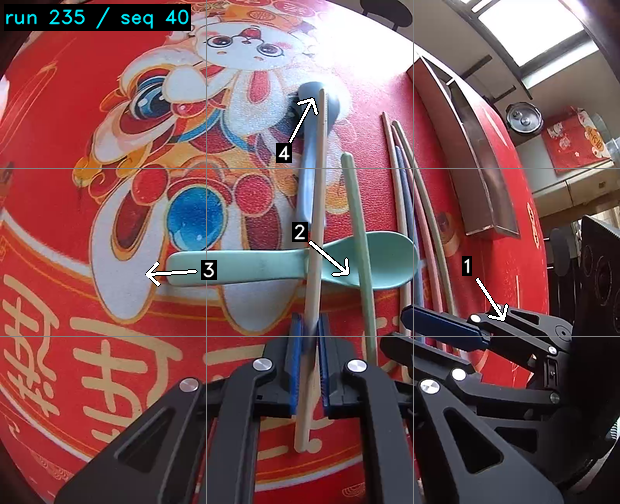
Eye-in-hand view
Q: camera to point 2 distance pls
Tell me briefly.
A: Looks like 13.6 cm.
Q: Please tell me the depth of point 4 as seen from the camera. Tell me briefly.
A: It's roughly 15.0 cm from the lens.
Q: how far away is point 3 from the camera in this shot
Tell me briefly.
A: It's 10.6 cm away.
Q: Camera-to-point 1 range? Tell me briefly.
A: Around 11.6 cm.
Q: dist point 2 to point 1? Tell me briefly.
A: My estimate is 11.4 cm.
